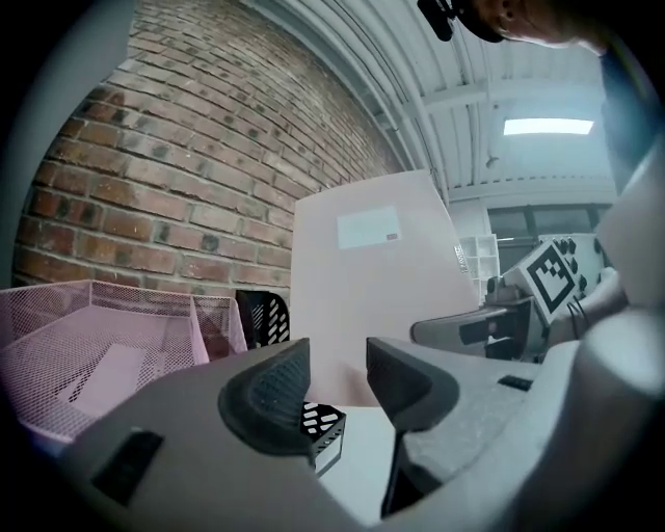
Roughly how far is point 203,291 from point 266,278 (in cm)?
16.1

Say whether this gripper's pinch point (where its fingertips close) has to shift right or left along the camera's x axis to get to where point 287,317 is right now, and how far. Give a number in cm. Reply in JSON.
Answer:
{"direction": "left", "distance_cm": 10.7}

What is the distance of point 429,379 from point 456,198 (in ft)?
10.602

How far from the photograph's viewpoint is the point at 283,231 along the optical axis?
450mm

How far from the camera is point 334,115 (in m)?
0.665

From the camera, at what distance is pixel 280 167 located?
43.7 cm

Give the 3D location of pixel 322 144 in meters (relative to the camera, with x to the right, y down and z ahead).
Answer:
(-0.052, -0.511, 0.591)

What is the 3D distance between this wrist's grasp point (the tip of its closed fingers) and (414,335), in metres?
0.085

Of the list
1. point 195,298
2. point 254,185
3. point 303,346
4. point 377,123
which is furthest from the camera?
point 377,123

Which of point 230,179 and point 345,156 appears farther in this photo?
point 345,156

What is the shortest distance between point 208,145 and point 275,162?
20.3 centimetres

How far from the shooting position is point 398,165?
1.534 m

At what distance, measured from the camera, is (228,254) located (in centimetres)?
32.9

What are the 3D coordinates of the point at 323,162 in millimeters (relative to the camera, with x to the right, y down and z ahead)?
(-45, -416, 592)

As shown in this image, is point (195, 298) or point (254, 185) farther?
point (254, 185)

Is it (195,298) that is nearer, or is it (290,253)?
(195,298)

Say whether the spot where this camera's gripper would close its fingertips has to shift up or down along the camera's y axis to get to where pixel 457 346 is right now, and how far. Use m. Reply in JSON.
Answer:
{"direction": "down", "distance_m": 0.031}

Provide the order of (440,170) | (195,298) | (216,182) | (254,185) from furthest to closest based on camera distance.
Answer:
(440,170) > (254,185) > (216,182) > (195,298)

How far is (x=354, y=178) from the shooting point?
775mm

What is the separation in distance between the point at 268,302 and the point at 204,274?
16.1 cm

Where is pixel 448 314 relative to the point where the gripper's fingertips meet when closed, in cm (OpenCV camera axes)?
(11.1, 0.2, 2.9)

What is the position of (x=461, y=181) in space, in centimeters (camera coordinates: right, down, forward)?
(215.6, -136.4, 204.6)

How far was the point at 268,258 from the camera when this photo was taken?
0.411 metres

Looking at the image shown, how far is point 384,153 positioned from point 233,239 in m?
1.460

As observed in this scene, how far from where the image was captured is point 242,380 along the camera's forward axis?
0.175 feet

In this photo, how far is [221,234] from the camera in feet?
1.041

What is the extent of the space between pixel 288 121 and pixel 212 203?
1.412 feet
